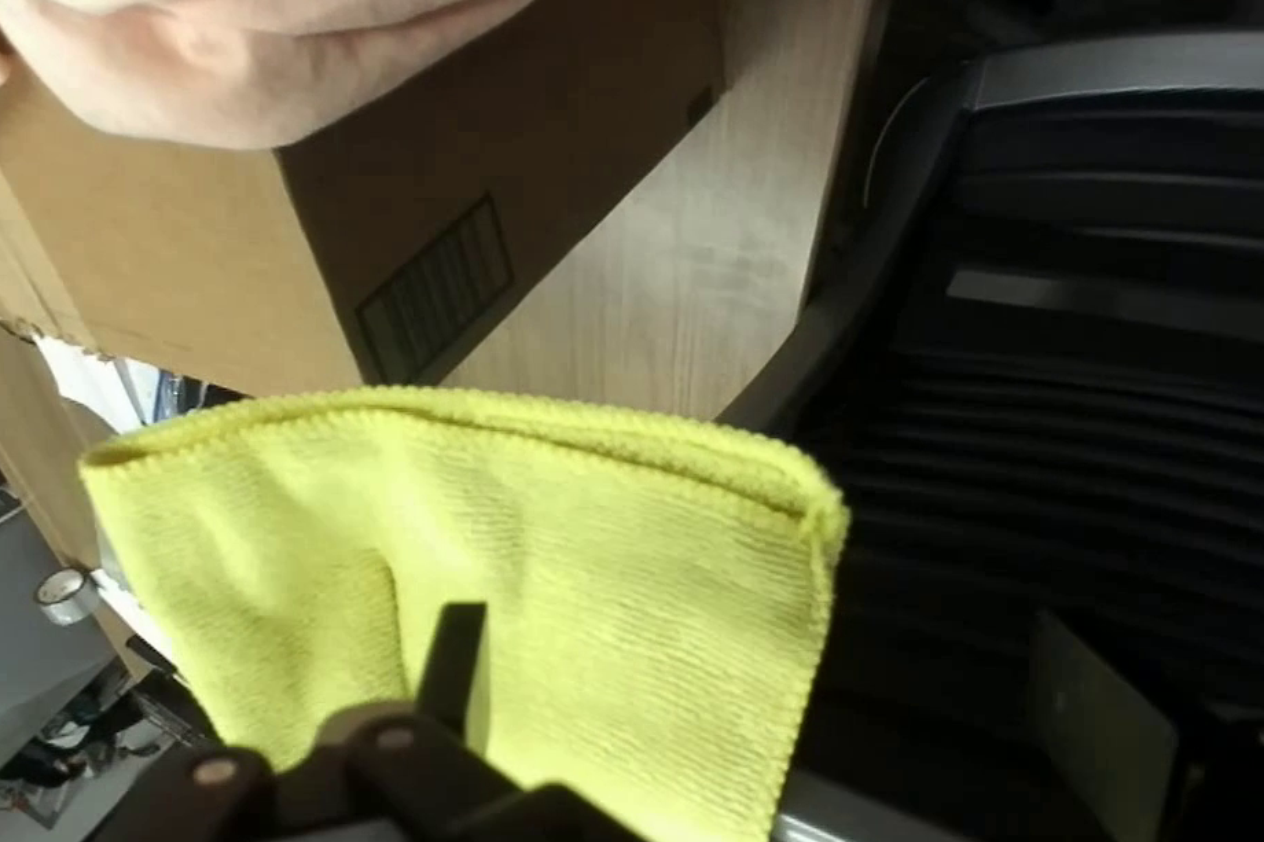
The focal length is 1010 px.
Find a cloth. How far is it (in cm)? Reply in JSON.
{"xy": [313, 517], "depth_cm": 21.9}
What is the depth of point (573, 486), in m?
0.20
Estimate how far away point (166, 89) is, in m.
0.25
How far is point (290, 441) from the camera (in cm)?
20.3
